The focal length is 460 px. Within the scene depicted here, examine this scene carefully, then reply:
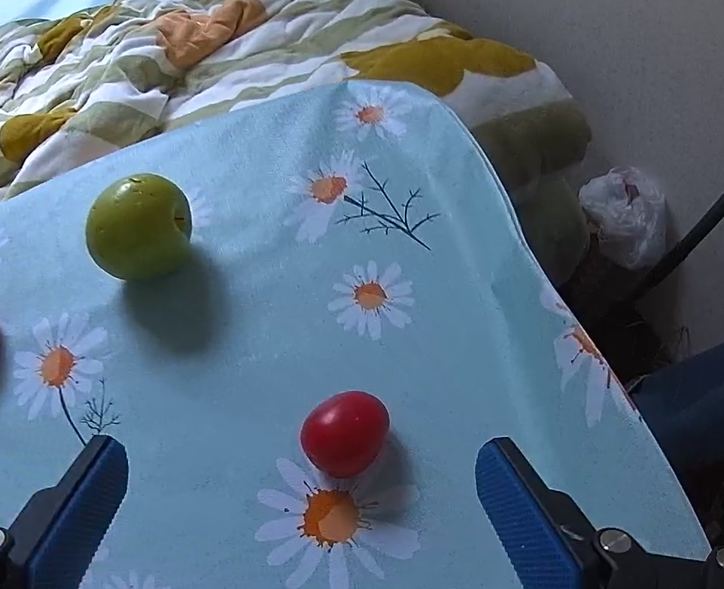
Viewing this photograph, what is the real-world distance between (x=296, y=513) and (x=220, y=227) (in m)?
0.155

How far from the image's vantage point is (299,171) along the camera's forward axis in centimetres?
26.6

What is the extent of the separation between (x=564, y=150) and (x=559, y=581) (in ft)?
1.582

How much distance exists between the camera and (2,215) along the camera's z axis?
258 mm

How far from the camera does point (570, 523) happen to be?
0.253 feet

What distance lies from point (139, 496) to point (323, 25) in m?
0.776

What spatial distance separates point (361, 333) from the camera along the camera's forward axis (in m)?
0.210

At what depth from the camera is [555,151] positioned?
0.458m

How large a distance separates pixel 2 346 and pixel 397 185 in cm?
24.7

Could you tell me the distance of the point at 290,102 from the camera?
30.5 centimetres

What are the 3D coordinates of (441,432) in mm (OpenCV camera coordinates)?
(34, 57, 185)

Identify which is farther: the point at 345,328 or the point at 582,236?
the point at 582,236

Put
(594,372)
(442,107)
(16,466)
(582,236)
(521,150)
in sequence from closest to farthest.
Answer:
1. (594,372)
2. (16,466)
3. (442,107)
4. (521,150)
5. (582,236)

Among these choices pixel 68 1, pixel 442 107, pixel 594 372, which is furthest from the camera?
pixel 68 1

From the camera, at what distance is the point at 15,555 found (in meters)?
0.054

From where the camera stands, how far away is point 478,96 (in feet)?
1.440

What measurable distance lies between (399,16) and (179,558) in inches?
30.91

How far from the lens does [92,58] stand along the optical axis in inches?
28.46

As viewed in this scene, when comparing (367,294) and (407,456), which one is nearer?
(407,456)

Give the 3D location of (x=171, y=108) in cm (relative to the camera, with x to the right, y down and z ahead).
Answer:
(-28.2, -29.0, 62.5)

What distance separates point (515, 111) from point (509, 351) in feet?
1.094

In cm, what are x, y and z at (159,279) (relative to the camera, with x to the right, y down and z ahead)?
(-10.5, -0.8, 22.5)
